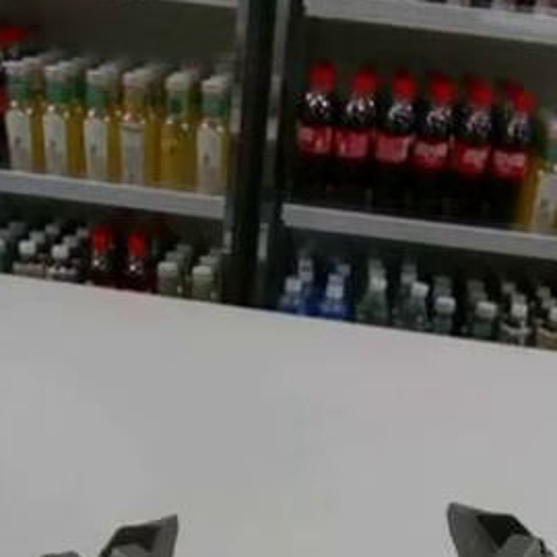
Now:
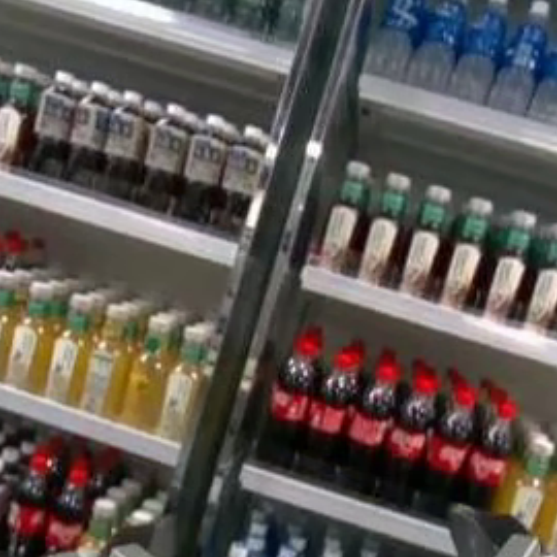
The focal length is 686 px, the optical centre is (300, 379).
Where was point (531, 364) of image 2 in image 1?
[545, 49]
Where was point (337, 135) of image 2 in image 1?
out of view
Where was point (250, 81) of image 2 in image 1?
out of view
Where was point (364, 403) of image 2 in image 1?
[385, 123]
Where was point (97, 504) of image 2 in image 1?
[160, 267]
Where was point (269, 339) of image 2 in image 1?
[285, 77]
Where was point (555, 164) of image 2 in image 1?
out of view
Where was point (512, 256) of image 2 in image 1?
out of view
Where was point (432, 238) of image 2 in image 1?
out of view
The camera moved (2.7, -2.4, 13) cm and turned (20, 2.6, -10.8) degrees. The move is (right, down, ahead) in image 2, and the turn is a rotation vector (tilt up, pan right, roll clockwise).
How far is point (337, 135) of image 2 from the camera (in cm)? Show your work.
In image 1: out of view, so can't triangulate
Depth ≈ 111.2 cm
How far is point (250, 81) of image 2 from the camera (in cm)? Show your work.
In image 1: out of view, so can't triangulate
Depth ≈ 126.8 cm
